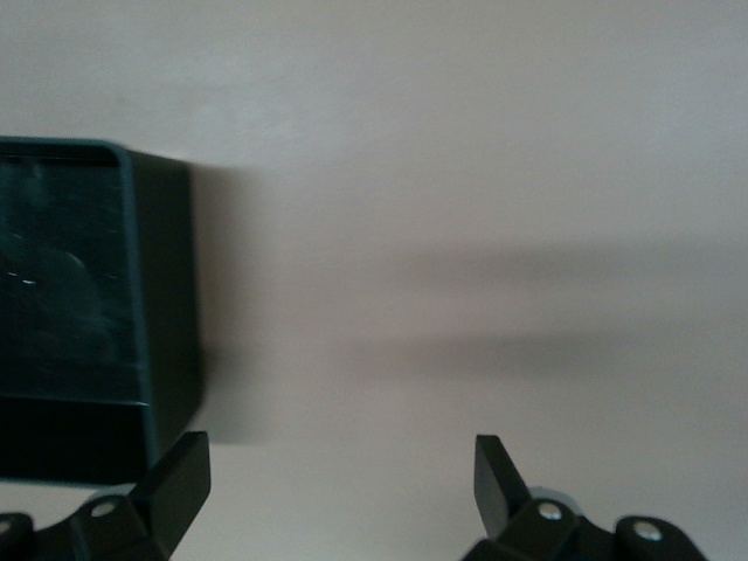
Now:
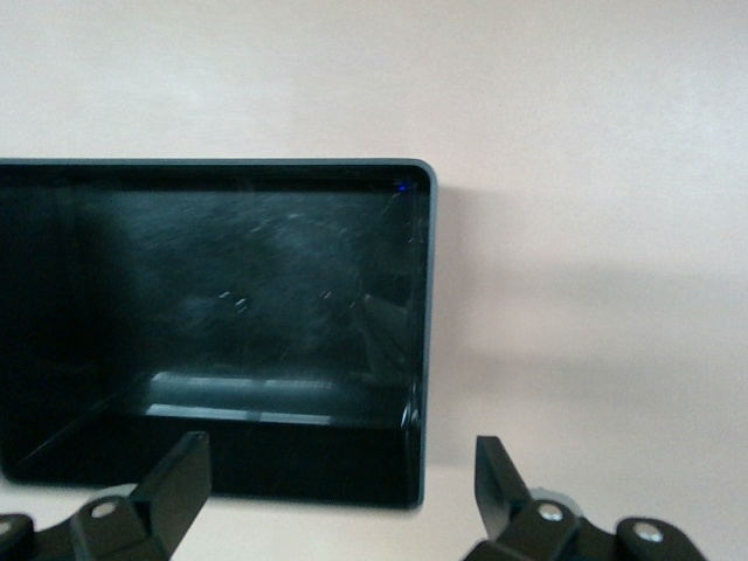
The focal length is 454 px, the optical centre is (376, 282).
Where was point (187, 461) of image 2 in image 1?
on the gripper
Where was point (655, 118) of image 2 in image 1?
out of view
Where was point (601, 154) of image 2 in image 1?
out of view
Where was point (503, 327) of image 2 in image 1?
out of view
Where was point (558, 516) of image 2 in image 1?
on the gripper
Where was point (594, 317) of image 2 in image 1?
out of view
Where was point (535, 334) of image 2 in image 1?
out of view
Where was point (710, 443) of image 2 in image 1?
out of view
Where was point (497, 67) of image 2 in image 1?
out of view
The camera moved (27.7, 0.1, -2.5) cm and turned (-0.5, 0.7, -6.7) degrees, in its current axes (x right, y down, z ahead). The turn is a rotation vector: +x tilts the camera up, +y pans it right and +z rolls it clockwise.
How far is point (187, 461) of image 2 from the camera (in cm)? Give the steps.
Match in image 1: it moves with the camera, so can't triangulate
Estimated depth ~ 13.3 cm
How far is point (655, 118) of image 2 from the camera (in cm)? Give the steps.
Match in image 1: out of view, so can't triangulate
Estimated depth ~ 33.8 cm
